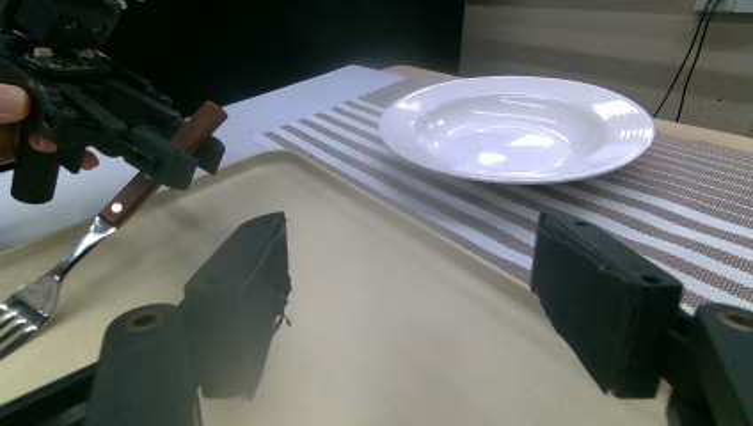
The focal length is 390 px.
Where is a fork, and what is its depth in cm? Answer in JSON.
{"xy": [134, 201], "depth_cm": 23.2}
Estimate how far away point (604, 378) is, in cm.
7.1
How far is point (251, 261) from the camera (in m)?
0.074
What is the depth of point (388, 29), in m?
1.026
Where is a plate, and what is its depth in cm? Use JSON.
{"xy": [515, 125], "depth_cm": 36.2}
